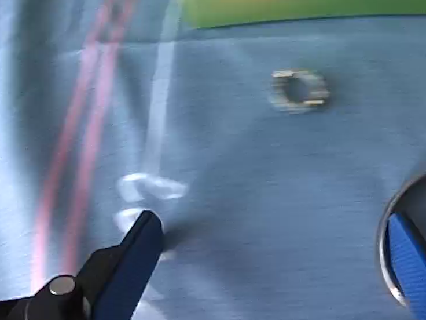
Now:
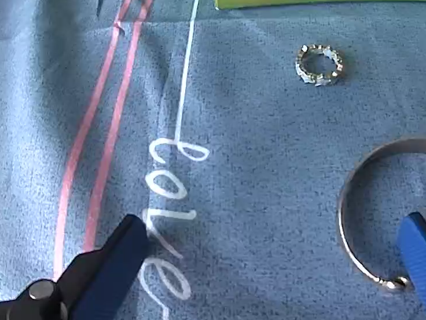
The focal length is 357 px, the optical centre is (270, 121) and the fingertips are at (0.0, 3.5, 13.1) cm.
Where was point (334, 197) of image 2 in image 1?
[315, 236]
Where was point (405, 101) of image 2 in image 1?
[391, 128]
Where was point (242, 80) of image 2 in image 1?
[218, 109]
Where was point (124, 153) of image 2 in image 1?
[97, 188]
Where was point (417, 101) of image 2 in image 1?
[404, 128]
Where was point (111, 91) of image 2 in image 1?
[88, 119]
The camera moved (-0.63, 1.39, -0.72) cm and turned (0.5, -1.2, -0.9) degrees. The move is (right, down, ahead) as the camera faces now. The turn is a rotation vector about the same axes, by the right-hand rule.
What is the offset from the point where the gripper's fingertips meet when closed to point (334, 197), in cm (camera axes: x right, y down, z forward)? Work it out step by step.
Match in image 1: (315, 236)
Lens distortion: small
Corrected for the turn = (315, 236) rotated by (-0.5, 1.2, 0.9) degrees = (321, 241)
Disparity in y = 241 - 197 = 44 px
Pixels from centre = 241 - 121 = 120 px
Depth = (focal length * move down - pixels from centre * move ahead) / disparity = (357 * 1.39 - 120 * (-0.72)) / 44 = (496.23 - (-86.4)) / 44 = 582.63 / 44 = 13.2 cm
Right of the camera: about 2.5 cm
Down from the camera: about 2.9 cm
From the fingertips = (right, down, depth) - fingertips = (2.5, 2.9, 13.2) - (0.0, 3.5, 13.1) = (2.5, -0.6, 0.1) cm
If I closed now, would that point be between the fingertips? maybe
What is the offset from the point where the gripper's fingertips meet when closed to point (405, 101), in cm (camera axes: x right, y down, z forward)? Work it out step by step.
Match in image 1: (391, 128)
Lens distortion: small
Corrected for the turn = (391, 128) rotated by (-0.5, 1.2, 0.9) degrees = (399, 133)
Disparity in y = 133 - 101 = 32 px
Pixels from centre = 133 - 121 = 12 px
Depth = (focal length * move down - pixels from centre * move ahead) / disparity = (357 * 1.39 - 12 * (-0.72)) / 32 = (496.23 - (-8.64)) / 32 = 504.87 / 32 = 15.8 cm
Right of the camera: about 6.3 cm
Down from the camera: about -0.9 cm
From the fingertips = (right, down, depth) - fingertips = (6.3, -0.9, 15.8) - (0.0, 3.5, 13.1) = (6.3, -4.4, 2.7) cm
If I closed now, would that point be between the fingertips? no
